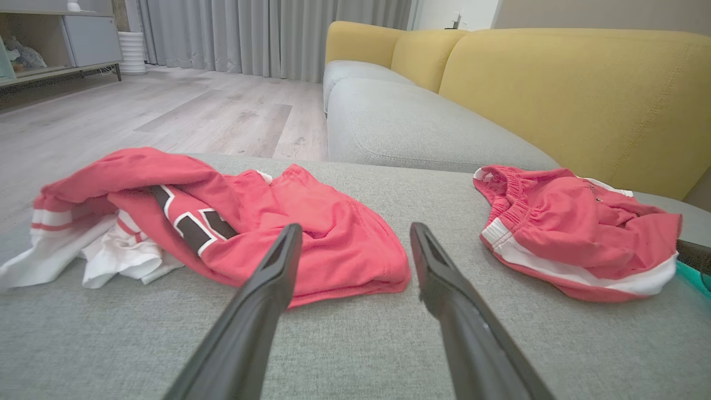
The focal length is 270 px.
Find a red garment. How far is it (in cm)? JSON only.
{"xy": [354, 259], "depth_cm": 19.6}
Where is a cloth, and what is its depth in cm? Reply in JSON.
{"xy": [618, 250], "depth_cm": 21.2}
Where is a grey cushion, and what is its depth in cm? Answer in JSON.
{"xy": [100, 343], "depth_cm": 14.4}
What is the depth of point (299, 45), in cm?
316.4
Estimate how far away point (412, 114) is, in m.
0.772
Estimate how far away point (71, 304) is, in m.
0.161
